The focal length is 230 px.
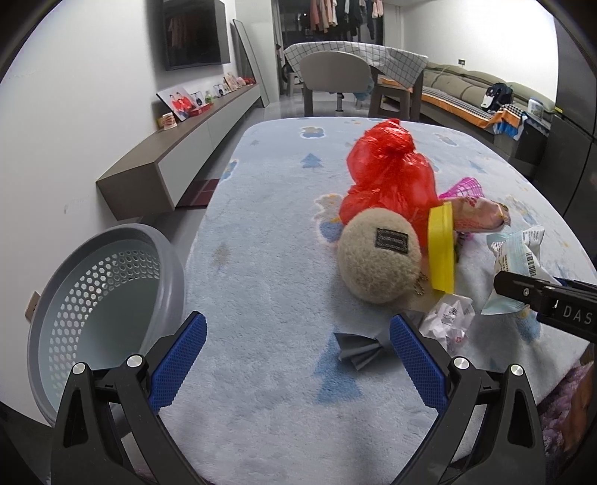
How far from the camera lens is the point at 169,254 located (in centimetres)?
19.2

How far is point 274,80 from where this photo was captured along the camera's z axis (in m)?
2.811

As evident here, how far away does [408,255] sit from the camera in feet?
0.491

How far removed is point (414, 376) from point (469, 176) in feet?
1.335

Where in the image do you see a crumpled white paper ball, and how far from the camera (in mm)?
(449,322), 124 mm

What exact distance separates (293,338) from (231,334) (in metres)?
0.047

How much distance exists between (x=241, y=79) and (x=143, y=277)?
276.8 cm

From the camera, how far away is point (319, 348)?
14.8cm

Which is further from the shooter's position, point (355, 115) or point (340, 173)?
point (355, 115)

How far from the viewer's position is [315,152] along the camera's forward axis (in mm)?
374

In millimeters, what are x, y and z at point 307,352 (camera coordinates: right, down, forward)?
(6, 71, 147)

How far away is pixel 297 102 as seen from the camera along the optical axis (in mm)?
2981

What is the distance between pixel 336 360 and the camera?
141mm

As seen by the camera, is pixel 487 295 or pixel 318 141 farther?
pixel 318 141

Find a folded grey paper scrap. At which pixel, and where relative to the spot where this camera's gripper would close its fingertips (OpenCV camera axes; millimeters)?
(358, 349), offset (39, 30, 7)

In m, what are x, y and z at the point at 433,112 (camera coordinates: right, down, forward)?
(1.416, -1.445, 1.777)

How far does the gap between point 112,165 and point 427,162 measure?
1054 mm

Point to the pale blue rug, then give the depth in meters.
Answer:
(261,260), 0.207 meters

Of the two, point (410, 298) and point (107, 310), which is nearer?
point (410, 298)

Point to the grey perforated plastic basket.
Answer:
[96,298]

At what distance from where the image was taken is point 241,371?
0.137 m
